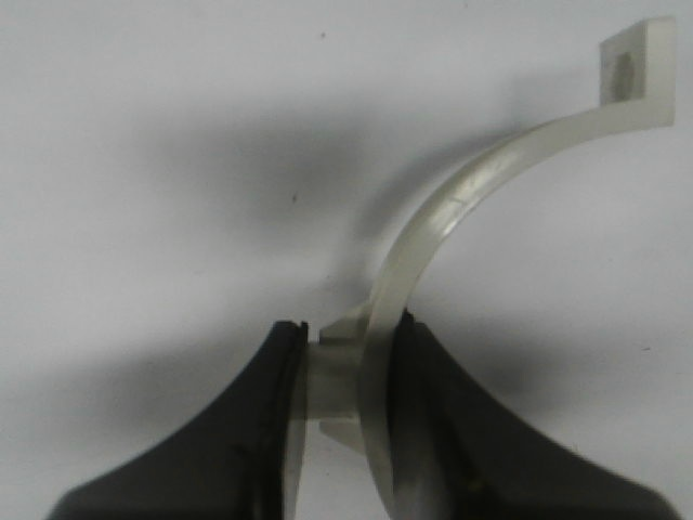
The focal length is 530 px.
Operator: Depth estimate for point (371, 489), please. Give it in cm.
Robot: Roughly 16.6 cm.
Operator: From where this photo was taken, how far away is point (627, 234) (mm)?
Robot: About 177 mm.
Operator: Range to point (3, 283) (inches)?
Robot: The camera is 5.7 in from point (3, 283).
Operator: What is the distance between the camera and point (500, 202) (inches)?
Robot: It's 6.6 in away.
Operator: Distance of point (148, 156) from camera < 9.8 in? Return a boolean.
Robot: true
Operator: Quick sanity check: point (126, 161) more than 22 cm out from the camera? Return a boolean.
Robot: false
